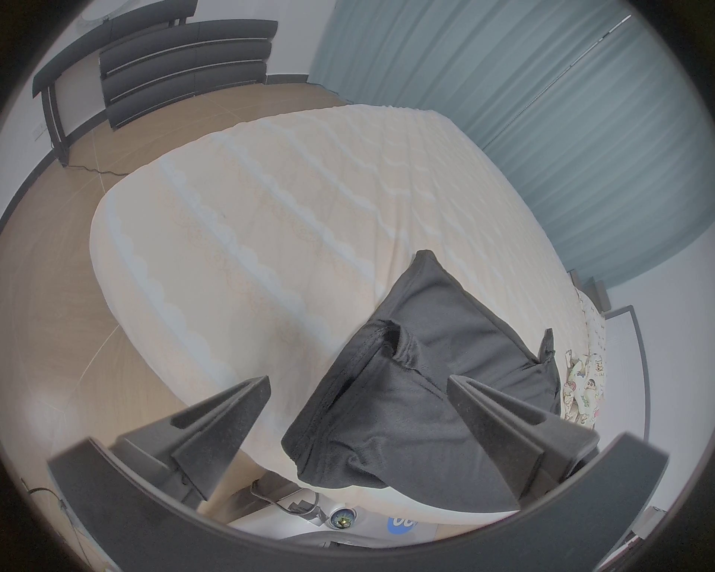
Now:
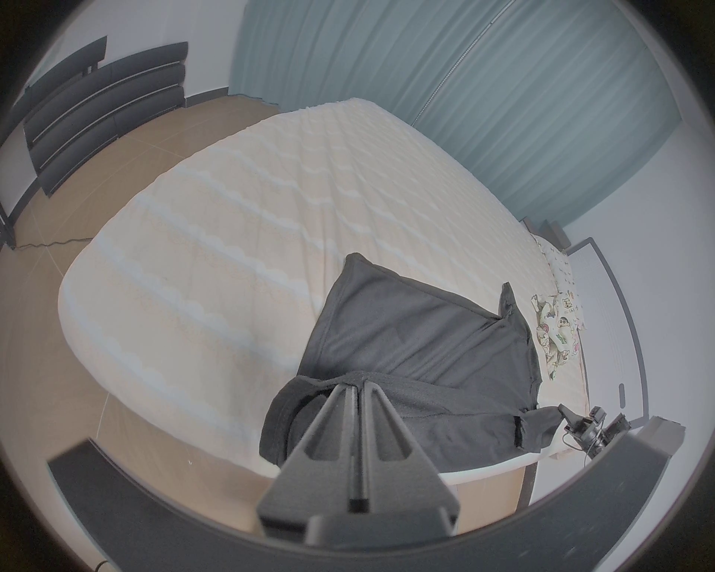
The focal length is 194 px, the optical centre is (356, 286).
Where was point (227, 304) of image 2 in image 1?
[285, 262]
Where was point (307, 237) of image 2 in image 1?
[380, 222]
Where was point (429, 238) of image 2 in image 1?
[491, 260]
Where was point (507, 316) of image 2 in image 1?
[545, 362]
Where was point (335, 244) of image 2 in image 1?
[408, 236]
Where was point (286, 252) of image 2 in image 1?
[358, 229]
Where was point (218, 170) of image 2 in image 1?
[302, 134]
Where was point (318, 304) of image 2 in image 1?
[379, 292]
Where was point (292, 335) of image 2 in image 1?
[346, 316]
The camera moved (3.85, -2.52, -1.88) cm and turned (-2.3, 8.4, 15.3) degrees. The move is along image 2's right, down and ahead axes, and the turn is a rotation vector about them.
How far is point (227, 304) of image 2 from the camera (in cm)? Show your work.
In image 1: (285, 262)
Lens distortion: too large to triangulate
Depth ~ 17.1 cm
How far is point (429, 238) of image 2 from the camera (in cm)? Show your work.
In image 1: (491, 260)
Lens distortion: too large to triangulate
Depth ~ 38.2 cm
